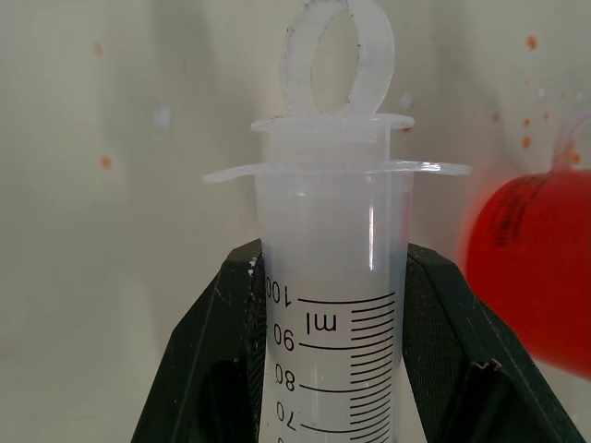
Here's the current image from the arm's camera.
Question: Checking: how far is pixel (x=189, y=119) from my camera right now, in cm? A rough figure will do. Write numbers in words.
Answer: twelve centimetres

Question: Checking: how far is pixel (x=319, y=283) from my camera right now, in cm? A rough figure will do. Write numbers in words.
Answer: eight centimetres

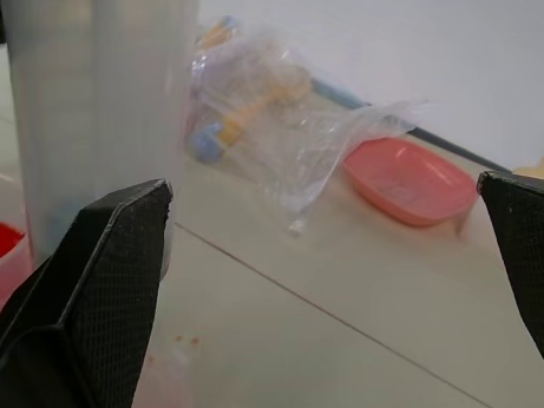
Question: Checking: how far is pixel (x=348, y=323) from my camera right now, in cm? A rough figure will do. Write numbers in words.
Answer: thirty-seven centimetres

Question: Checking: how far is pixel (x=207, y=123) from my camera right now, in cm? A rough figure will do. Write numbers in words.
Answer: fifty centimetres

